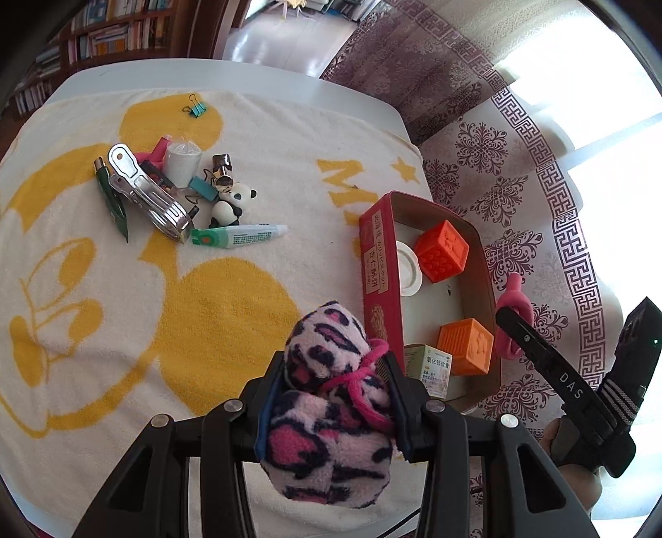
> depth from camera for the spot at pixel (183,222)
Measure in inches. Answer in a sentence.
The estimated depth of the spot at pixel (183,222) from the camera is 7 inches.
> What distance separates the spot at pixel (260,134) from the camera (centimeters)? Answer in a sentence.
The spot at pixel (260,134) is at a depth of 28 centimeters.
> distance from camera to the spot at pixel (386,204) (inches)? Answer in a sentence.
The range from the camera to the spot at pixel (386,204) is 10 inches.
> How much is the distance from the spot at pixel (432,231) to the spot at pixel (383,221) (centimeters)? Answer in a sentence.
The real-world distance between the spot at pixel (432,231) and the spot at pixel (383,221) is approximately 9 centimeters.
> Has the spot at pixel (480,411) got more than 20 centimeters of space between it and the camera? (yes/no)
yes
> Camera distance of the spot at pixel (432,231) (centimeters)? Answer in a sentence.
Relative to the camera, the spot at pixel (432,231) sits at a depth of 31 centimeters.
